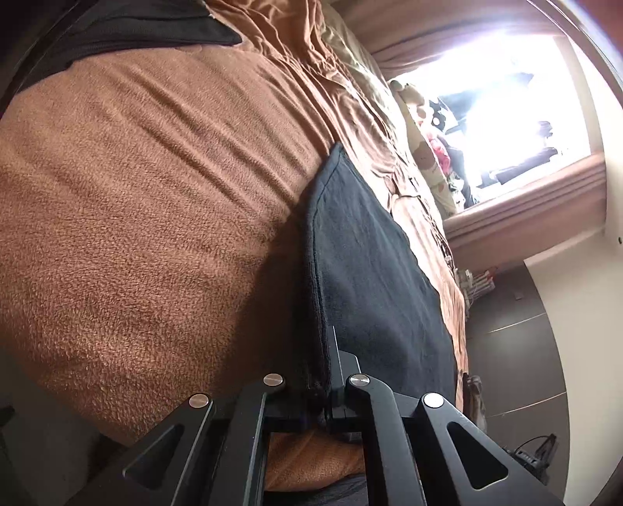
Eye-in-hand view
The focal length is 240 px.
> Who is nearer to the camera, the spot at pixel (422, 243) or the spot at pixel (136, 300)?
The nearer one is the spot at pixel (136, 300).
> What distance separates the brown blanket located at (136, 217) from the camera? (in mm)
Somewhere near 84 millimeters.
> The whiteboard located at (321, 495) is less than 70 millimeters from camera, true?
I don't see the whiteboard anywhere in the frame.
